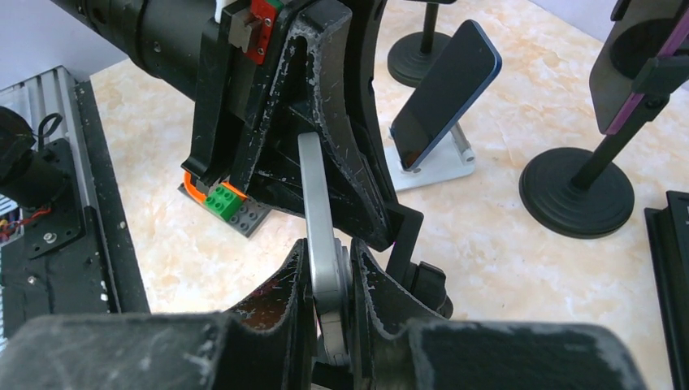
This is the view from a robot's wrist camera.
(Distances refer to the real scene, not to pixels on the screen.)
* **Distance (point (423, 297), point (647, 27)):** 22.9 centimeters
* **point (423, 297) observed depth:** 15.5 centimeters
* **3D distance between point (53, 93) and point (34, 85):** 5.4 centimeters
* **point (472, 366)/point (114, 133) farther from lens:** point (114, 133)
